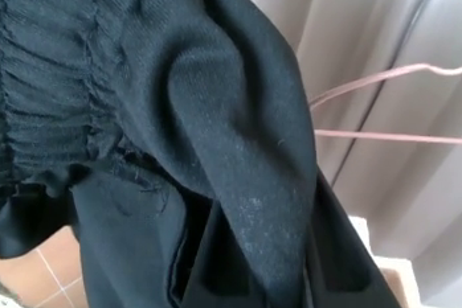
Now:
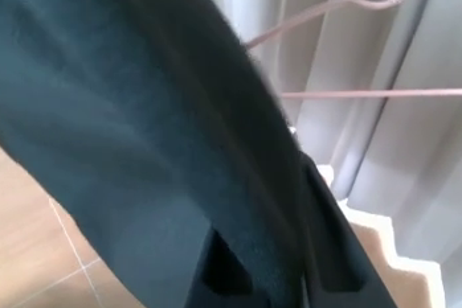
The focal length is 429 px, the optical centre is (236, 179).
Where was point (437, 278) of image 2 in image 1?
[408, 276]
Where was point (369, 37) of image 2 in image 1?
[350, 56]
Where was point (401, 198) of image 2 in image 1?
[376, 205]
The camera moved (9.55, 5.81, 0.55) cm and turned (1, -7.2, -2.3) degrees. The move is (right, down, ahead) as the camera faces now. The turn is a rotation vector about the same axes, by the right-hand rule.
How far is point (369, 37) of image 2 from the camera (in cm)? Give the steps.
Same point in image 1: (350, 56)
Lens distortion: small
Without the rotation = (350, 56) rotated by (-1, 7.2, 2.3) degrees = (414, 65)
Disparity in x = 414 - 369 = 45 px
Pixels from centre = 414 - 236 = 178 px
Depth = (focal length * move right - pixels from centre * move ahead) / disparity = (429 * 9.55 - 178 * 0.55) / 45 = (4096.95 - 97.9) / 45 = 3999.05 / 45 = 88.9 cm
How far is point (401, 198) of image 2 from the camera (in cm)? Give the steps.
Same point in image 1: (376, 205)
Lens distortion: small
Without the rotation = (376, 205) rotated by (-1, 7.2, 2.3) degrees = (437, 221)
Disparity in x = 437 - 401 = 36 px
Pixels from centre = 437 - 236 = 201 px
Depth = (focal length * move right - pixels from centre * move ahead) / disparity = (429 * 9.55 - 201 * 0.55) / 36 = (4096.95 - 110.55) / 36 = 3986.4 / 36 = 110.7 cm
